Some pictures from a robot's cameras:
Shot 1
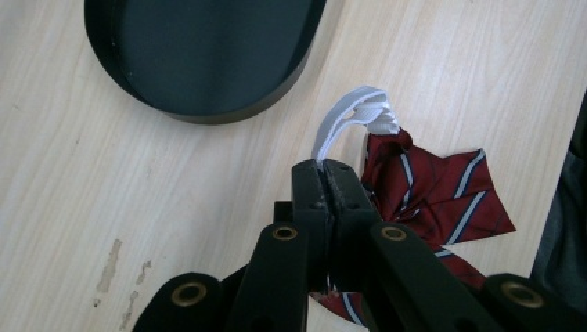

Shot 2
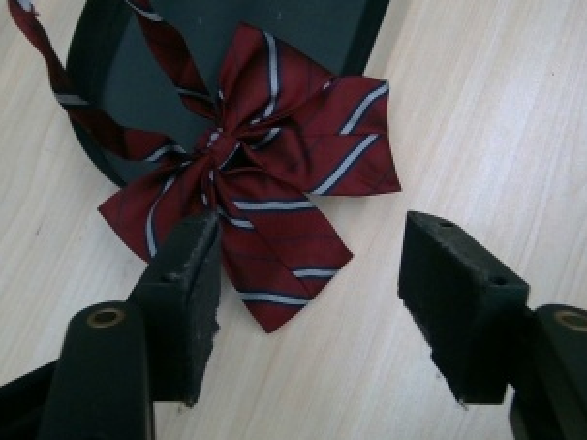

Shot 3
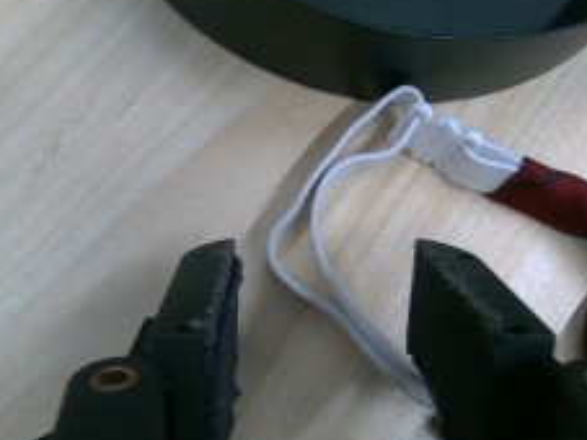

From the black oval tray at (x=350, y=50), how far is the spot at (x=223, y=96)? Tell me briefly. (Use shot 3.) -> ~3.3 centimetres
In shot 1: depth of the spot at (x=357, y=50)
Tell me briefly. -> Around 22.4 centimetres.
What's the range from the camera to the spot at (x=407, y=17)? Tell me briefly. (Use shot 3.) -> 13.6 centimetres.
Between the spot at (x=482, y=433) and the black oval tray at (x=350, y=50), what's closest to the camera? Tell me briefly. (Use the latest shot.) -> I'd say the spot at (x=482, y=433).
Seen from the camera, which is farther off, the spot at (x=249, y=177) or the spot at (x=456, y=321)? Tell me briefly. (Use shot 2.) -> It would be the spot at (x=249, y=177).
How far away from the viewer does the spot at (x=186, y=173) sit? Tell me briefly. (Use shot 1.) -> Looks like 21.9 centimetres.
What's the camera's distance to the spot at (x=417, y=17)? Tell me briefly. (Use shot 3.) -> It's 13.6 centimetres away.
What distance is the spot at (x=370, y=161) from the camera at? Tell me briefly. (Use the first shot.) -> Depth: 21.3 centimetres.
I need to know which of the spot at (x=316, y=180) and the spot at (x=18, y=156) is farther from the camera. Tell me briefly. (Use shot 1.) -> The spot at (x=18, y=156).
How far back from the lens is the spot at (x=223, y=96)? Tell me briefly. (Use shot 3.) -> About 12.9 centimetres.
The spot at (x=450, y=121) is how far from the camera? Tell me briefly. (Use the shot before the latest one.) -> It's roughly 24.6 centimetres from the lens.
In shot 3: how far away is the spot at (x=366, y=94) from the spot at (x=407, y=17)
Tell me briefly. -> Roughly 2.3 centimetres.
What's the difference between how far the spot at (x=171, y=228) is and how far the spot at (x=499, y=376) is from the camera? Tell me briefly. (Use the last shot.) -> The spot at (x=171, y=228) sits 5.2 centimetres further back.
